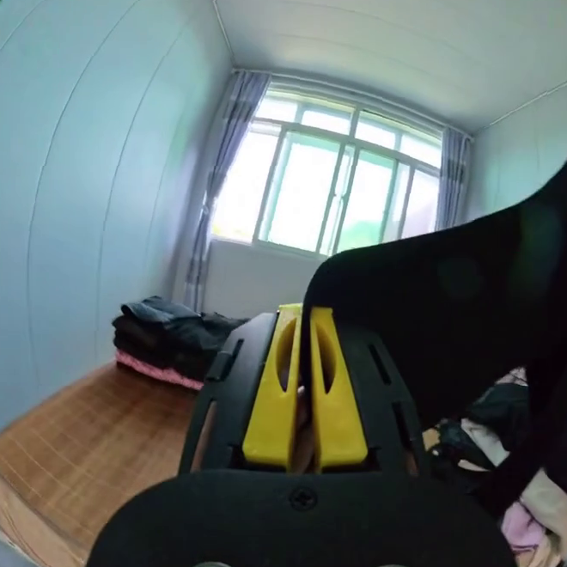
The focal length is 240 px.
### What's the range from the camera to pixel column 473, row 137?
It's roughly 2.15 meters from the lens.

### What's the range from the camera to pixel column 410, row 149?
It's roughly 2.51 meters from the lens.

### What's the range from the camera to pixel column 106, row 313?
It's roughly 1.42 meters from the lens.

### What's the range from the camera to pixel column 131, row 478?
It's roughly 0.38 meters from the lens.

### What's the range from the camera to pixel column 327, row 135?
It's roughly 2.50 meters from the lens.

